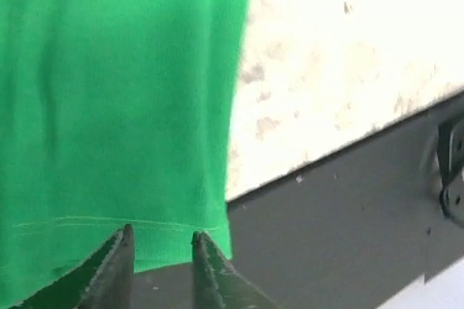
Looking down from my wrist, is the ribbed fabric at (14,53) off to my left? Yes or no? Yes.
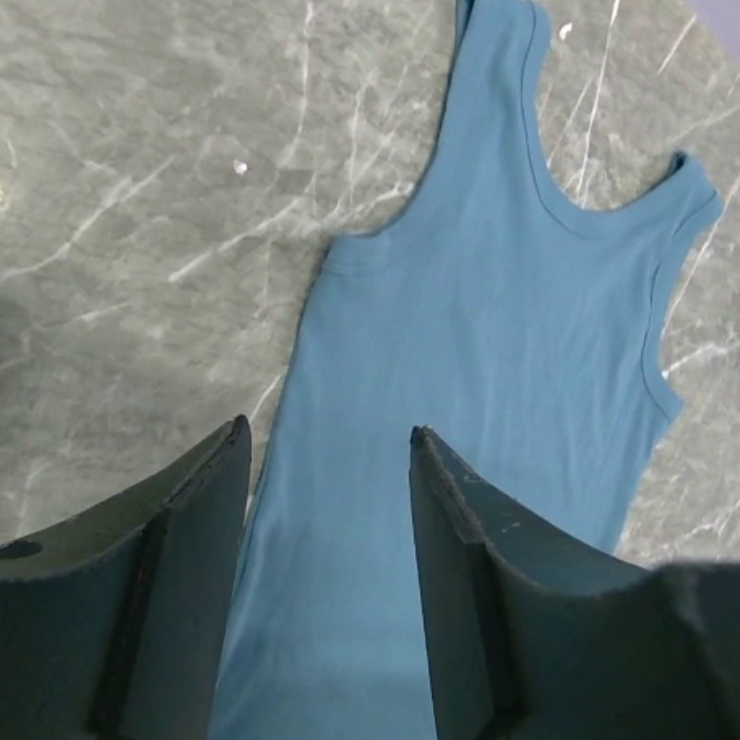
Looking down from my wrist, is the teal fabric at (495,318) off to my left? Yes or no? No.
